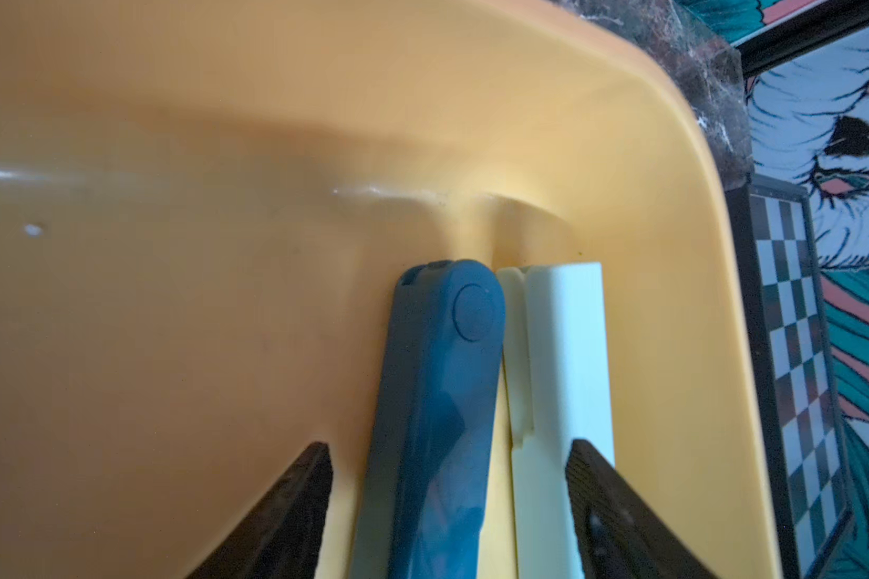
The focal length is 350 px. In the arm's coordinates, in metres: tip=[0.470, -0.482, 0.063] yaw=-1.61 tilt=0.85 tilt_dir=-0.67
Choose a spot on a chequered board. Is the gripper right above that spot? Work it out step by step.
Chequered board: at (804, 398)
Where the gripper would land: (438, 453)
Offset right in the image ≈ 0.293 m
Offset up in the image ≈ -0.013 m, ignoring height (the point only appears above the landing spot because of the viewpoint)
Image right, in the arm's axes = (cos(yaw), sin(yaw)) = (cos(-1.61), sin(-1.61)) = (-0.039, -0.999)
Image up, in the arm's axes = (-sin(yaw), cos(yaw)) = (0.999, -0.039)
Move = offset right * image right + offset up * image up = 0.293 * (-0.039, -0.999) + (-0.013) * (0.999, -0.039) = (-0.024, -0.292) m
Target = tip + move = (0.470, -0.482) + (-0.024, -0.292) = (0.446, -0.774) m
Length of the move = sqrt((-0.024)^2 + (-0.292)^2) = 0.293 m
Lined up (within 0.02 m)? 0.293 >= 0.02, so no
